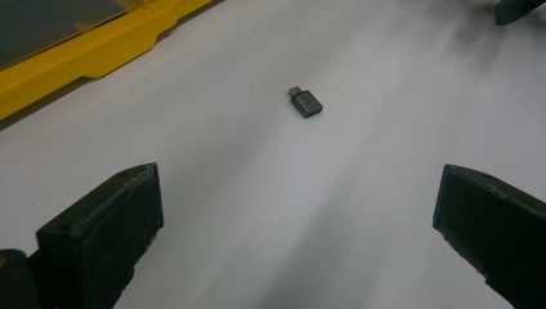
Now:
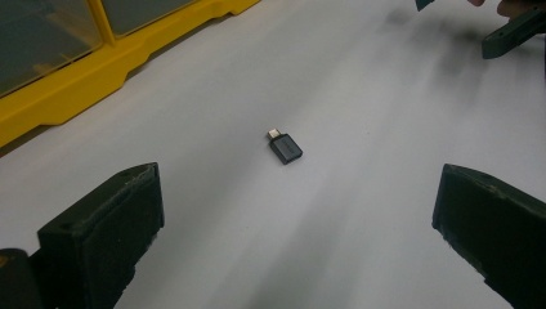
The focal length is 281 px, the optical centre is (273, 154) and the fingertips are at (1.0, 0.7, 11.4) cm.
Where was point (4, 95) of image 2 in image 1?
[50, 47]
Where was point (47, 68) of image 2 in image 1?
[86, 26]
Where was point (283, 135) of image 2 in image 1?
[304, 92]
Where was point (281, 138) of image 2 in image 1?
[302, 94]
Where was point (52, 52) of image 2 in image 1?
[90, 10]
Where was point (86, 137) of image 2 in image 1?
[122, 90]
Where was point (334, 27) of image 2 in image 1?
out of view
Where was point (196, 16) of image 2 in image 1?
out of view
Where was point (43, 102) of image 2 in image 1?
[84, 55]
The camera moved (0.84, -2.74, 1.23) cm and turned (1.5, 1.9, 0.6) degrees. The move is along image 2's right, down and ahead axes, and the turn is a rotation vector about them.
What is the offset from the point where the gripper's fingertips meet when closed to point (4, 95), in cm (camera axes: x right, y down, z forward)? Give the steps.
Same point in image 1: (50, 47)
Lens distortion: small
Without the rotation = (50, 47) rotated by (-1.5, -1.9, -0.6) degrees = (36, 55)
Disparity in y = 55 − 95 = -40 px
Pixels from centre = 55 − 154 = -99 px
Depth = (focal length × move down − pixels from centre × move ahead) / disparity = (281 × (-2.74) − (-99) × 1.23) / (-40) = (-769.94 − (-121.77)) / (-40) = -648.17 / (-40) = 16.2 cm
Right of the camera ≈ -15.7 cm
Down from the camera ≈ -3.4 cm
From the fingertips = (right, down, depth) − fingertips = (-15.7, -3.4, 16.2) − (1.0, 0.7, 11.4) = (-16.7, -4.1, 4.8) cm
Would the fingertips close on that exact spot? no
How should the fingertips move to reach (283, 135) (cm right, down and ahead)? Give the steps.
Same point in image 1: (304, 92)
Lens distortion: small
Without the rotation = (304, 92) rotated by (-1.5, -1.9, -0.6) degrees = (294, 100)
Disparity in y = 100 − 135 = -35 px
Pixels from centre = 100 − 154 = -54 px
Depth = (focal length × move down − pixels from centre × move ahead) / disparity = (281 × (-2.74) − (-54) × 1.23) / (-35) = (-769.94 − (-66.42)) / (-35) = -703.52 / (-35) = 20.1 cm
Right of the camera = (x − centre x) × depth / focal length = (283 − 273) × 20.1 / 281 = 0.7 cm
Down from the camera = (y − centre y) × depth / focal length = (135 − 154) × 20.1 / 281 = -1.4 cm
From the fingertips = (right, down, depth) − fingertips = (0.7, -1.4, 20.1) − (1.0, 0.7, 11.4) = (-0.3, -2.1, 8.7) cm
Would the fingertips close on that exact spot? no
